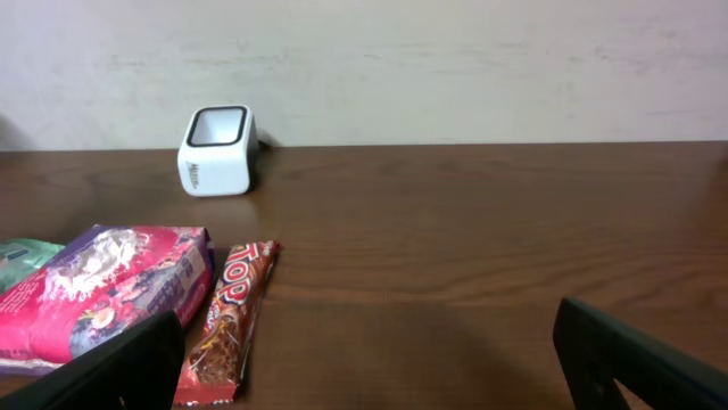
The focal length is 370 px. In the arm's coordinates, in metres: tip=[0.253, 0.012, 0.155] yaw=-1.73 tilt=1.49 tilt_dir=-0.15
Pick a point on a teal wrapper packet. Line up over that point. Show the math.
Teal wrapper packet: at (26, 254)
Spot straight below the gripper: below the image
Offset right in the image ~ -0.314 m
Offset up in the image ~ 0.200 m
Image right, in the arm's axes = (cos(yaw), sin(yaw)) = (cos(-1.73), sin(-1.73)) = (-0.159, -0.987)
Image up, in the arm's axes = (-sin(yaw), cos(yaw)) = (0.987, -0.159)
Move = offset right * image right + offset up * image up = -0.314 * (-0.159, -0.987) + 0.200 * (0.987, -0.159) = (0.247, 0.278) m
New position = tip + move = (0.253, 0.012) + (0.247, 0.278) = (0.500, 0.290) m
Length of the move = sqrt(0.247**2 + 0.278**2) = 0.372 m
Lined up before the move (within 0.02 m)? 0.372 >= 0.02, so no
